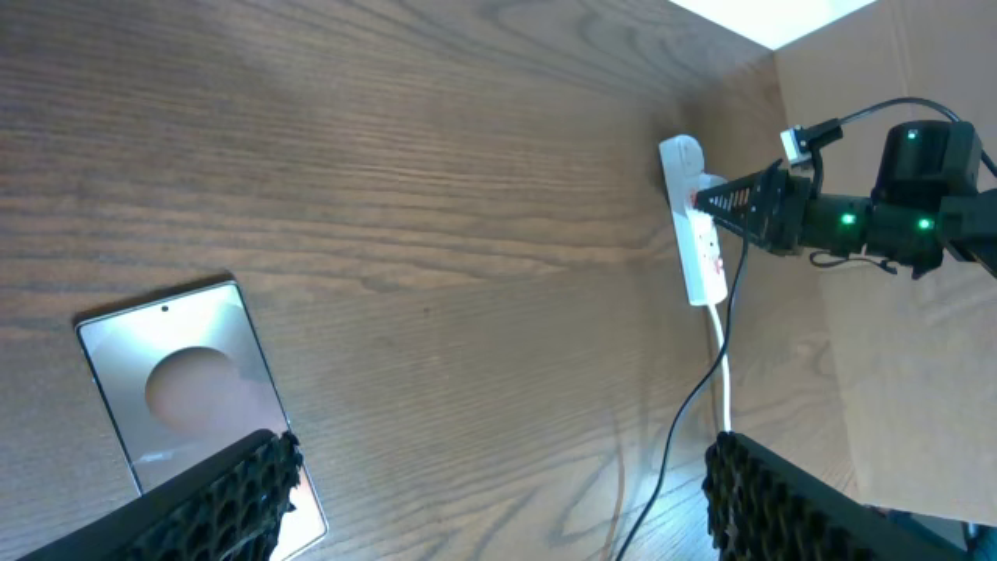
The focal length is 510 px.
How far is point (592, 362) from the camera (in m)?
0.49
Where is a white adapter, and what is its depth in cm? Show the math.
Pixel: (683, 164)
Opposite edges: (686, 136), (718, 301)
Span in the image = √((718 − 686)² + (301 − 136)²) = 168 px
Real span ≈ 20.2 cm
Depth = focal length × real span / span in the image = 510 × 20.2 / 168 = 61.3 cm
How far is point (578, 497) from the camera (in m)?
0.45
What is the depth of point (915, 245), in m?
0.45
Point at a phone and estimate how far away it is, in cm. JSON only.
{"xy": [172, 348], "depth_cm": 26.9}
